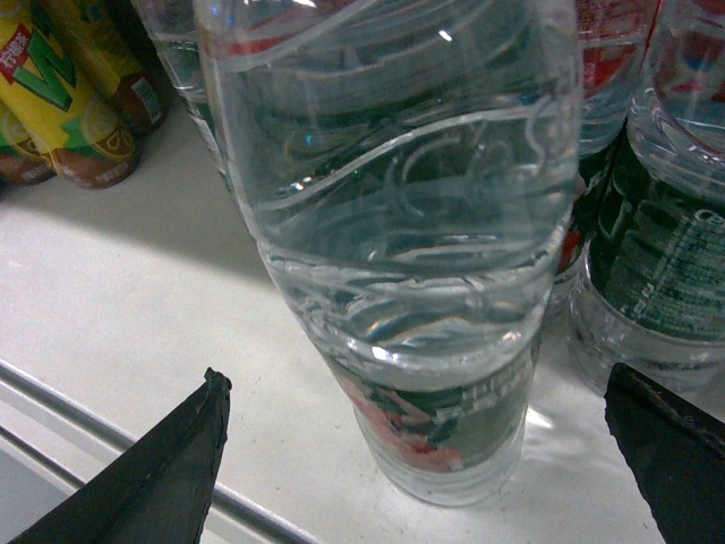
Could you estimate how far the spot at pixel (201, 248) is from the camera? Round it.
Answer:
About 31 centimetres.
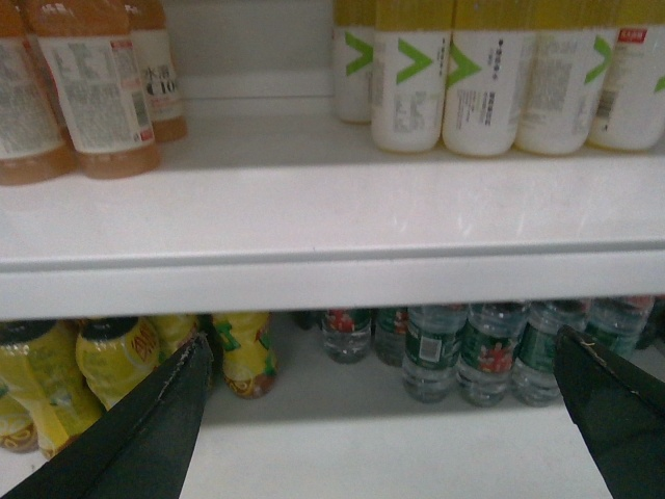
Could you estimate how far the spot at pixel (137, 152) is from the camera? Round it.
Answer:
About 34 centimetres.
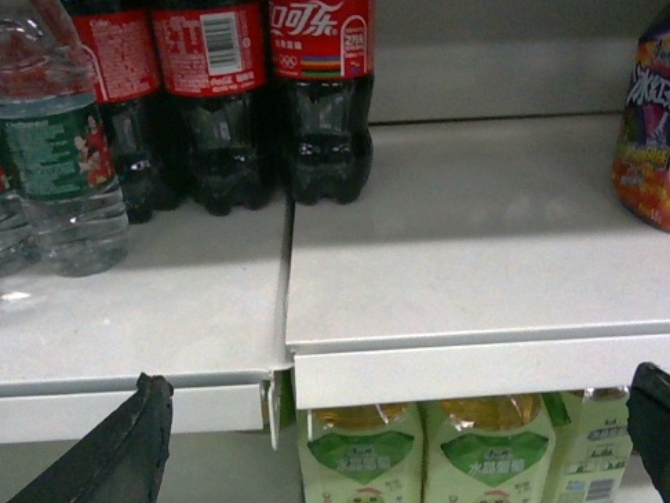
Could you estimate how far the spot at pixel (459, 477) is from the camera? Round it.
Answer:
About 40 centimetres.
